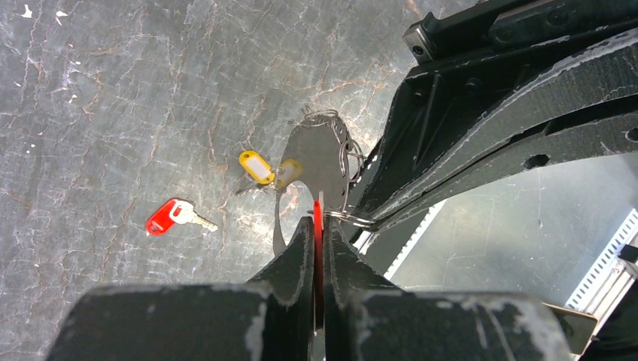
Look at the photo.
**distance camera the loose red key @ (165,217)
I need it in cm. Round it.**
35

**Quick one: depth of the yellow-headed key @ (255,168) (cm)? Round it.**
36

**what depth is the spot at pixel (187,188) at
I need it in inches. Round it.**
14

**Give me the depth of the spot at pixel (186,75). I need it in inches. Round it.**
13

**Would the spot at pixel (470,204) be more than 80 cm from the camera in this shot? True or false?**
false

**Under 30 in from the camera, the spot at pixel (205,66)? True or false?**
true

